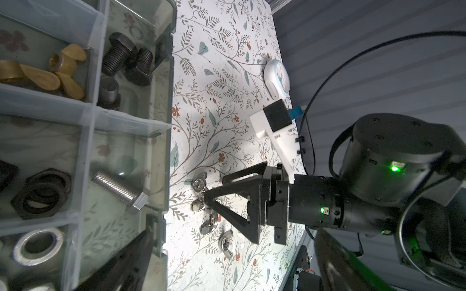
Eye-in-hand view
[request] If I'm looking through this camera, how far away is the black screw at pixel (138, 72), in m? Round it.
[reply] About 0.18 meters.
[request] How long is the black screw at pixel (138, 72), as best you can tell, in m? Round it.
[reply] About 0.04 meters.
